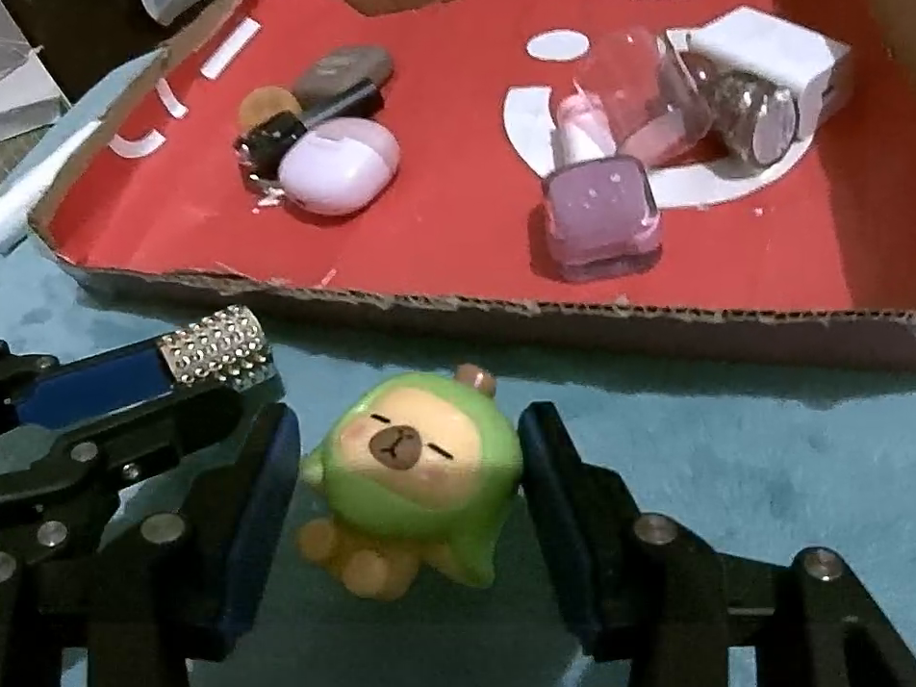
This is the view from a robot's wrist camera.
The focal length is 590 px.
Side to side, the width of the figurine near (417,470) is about 3.7 cm.
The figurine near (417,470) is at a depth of 10.0 cm.
